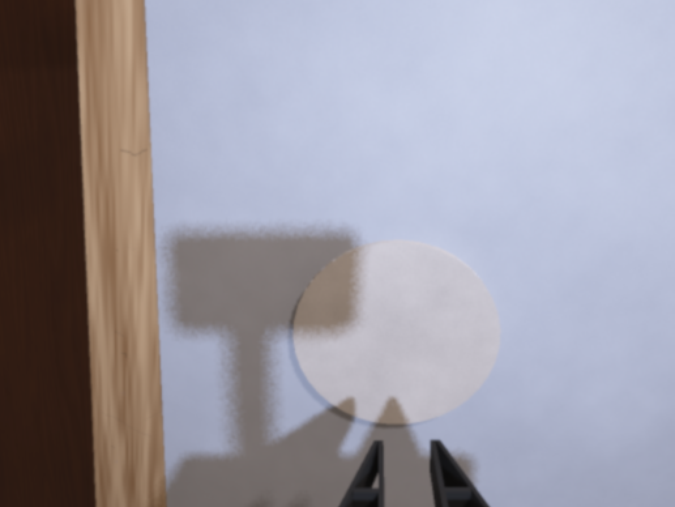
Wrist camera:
the point at (137,67) forward distance from tips along the tool axis = 0.069 m
side shift to align with the point at (572,482) = right by 0.102 m
the point at (137,67) left or right of hand = left
jaw tips to the coaster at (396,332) forward along the gripper's pointing direction = 0.060 m
camera depth of the point at (572,482) = 0.217 m
gripper-frame in-plane gripper move to the coaster = left by 0.001 m / up by 0.014 m
